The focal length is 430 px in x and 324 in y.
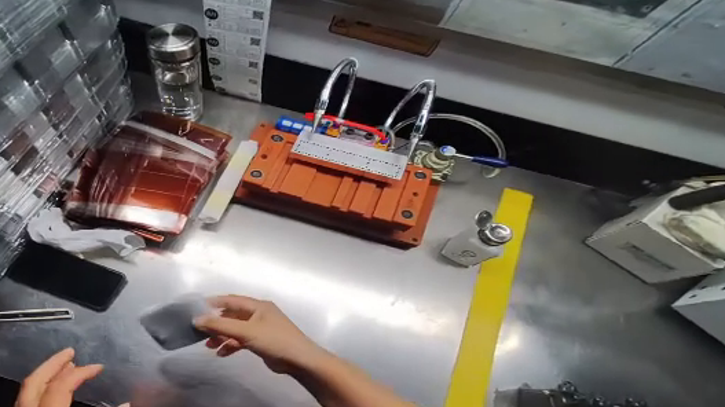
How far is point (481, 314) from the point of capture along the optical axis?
27.76 inches

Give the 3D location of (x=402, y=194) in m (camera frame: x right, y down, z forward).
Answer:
(0.052, -0.015, 0.682)

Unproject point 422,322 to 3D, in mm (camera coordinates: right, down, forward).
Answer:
(89, 239, 681)

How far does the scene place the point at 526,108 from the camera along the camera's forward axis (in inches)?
29.46

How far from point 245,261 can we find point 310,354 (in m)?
0.33

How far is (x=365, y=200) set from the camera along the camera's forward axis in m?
0.66

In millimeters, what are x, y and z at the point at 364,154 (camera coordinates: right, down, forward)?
(-2, -94, 683)

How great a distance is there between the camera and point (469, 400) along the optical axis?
0.62 meters

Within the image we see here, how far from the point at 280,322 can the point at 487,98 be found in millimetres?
547

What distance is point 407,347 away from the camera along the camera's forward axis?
2.167 feet

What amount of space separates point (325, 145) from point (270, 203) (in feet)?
0.46

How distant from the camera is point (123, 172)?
0.67 m

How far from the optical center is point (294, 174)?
659mm

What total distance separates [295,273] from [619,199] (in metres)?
0.61

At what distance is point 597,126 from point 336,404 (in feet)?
2.11

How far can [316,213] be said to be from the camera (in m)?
0.68

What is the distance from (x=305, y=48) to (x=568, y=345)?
0.71 meters

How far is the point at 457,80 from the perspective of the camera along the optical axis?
2.364ft
